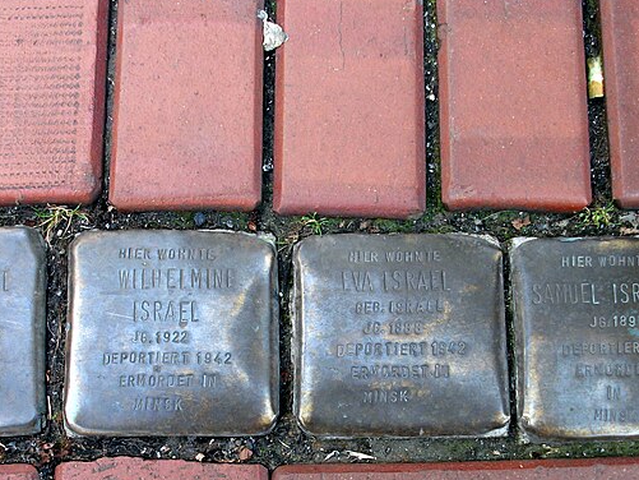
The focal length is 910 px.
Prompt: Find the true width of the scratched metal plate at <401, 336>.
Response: 9.3 cm

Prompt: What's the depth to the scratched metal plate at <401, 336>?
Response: 41.5 cm

